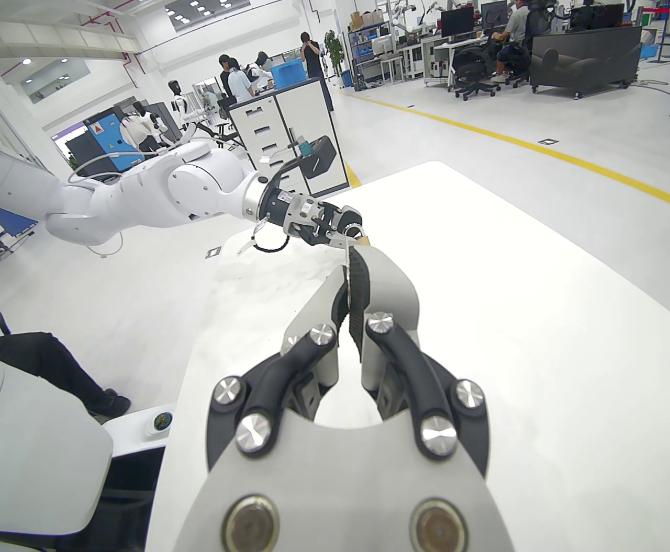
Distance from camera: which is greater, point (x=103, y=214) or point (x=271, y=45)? Point (x=271, y=45).
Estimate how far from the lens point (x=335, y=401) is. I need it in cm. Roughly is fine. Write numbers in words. Twenty-seven centimetres.
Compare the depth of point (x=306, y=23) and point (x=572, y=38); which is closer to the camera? Point (x=572, y=38).
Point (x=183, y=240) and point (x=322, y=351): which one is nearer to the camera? Point (x=322, y=351).
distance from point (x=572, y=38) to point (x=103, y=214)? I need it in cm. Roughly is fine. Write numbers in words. Four hundred twenty-three centimetres.
